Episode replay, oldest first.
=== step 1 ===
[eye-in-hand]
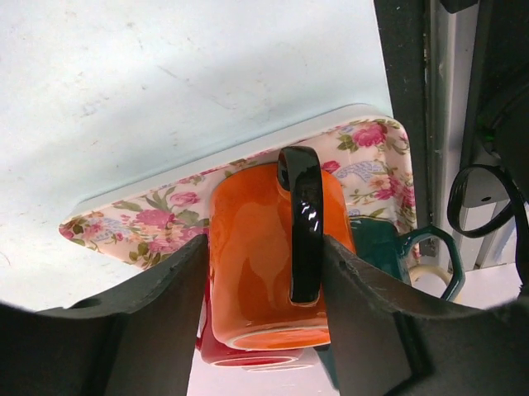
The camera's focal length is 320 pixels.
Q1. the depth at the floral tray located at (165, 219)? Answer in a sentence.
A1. It's about 22.8 cm away.

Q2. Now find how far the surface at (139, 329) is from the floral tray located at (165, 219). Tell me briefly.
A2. Best guess: 16.4 cm.

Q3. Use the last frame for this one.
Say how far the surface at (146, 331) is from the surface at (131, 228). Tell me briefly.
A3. Somewhere around 17.8 cm.

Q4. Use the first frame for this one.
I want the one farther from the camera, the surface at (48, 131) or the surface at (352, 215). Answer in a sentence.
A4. It's the surface at (352, 215).

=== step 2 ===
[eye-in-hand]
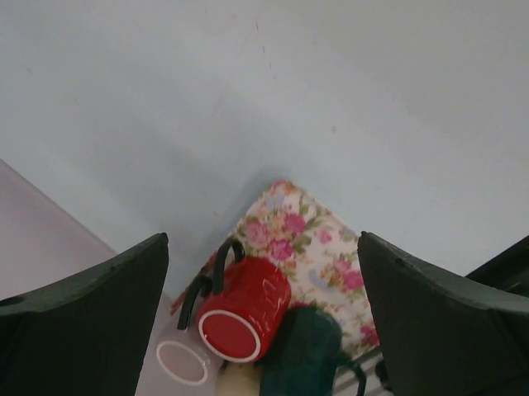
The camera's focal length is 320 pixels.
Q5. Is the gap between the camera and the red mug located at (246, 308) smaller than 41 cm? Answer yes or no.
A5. yes

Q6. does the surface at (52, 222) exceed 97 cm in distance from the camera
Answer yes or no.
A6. no

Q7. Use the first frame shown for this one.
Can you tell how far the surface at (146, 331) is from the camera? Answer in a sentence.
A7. It's 7.4 cm away.

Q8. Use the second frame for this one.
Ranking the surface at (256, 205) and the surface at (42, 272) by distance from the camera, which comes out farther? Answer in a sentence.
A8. The surface at (42, 272) is more distant.

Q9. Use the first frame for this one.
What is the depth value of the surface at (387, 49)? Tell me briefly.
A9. Close to 14.0 cm.

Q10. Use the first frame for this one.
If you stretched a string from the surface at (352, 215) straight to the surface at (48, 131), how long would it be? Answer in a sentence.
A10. I get 19.4 cm.

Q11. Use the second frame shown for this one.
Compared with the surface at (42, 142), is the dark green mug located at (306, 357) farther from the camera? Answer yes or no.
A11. no

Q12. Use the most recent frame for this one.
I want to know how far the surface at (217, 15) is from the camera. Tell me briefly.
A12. Around 29.2 cm.

